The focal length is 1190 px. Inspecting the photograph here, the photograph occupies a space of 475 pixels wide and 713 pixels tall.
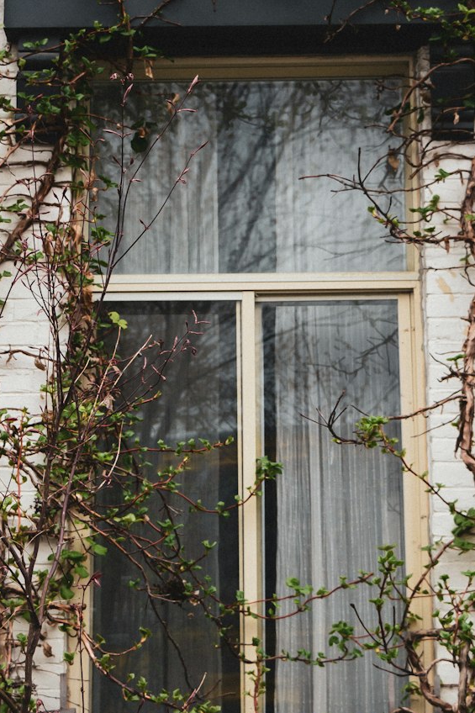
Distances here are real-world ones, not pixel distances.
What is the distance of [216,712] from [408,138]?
2.11 m

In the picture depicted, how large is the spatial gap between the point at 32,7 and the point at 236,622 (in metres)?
2.27

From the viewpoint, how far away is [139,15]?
4242mm

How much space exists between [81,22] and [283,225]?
3.33 feet

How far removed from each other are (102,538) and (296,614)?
700 mm

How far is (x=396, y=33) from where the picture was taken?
4.27 metres

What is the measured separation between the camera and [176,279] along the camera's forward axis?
13.9ft

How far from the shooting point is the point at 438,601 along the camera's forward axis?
397cm

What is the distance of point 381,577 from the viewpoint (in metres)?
4.06

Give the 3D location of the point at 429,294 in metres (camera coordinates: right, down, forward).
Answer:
(0.66, -0.21, 4.14)

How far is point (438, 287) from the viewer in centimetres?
414

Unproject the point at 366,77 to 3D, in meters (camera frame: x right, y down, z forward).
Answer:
(0.48, -1.03, 4.44)

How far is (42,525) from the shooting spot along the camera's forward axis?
334 cm

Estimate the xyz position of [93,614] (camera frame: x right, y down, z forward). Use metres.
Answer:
(-0.49, 0.88, 4.02)

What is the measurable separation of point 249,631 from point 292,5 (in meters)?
2.19

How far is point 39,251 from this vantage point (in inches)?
153

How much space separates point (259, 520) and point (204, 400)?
1.50 feet

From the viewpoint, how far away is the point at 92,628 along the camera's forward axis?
402 cm
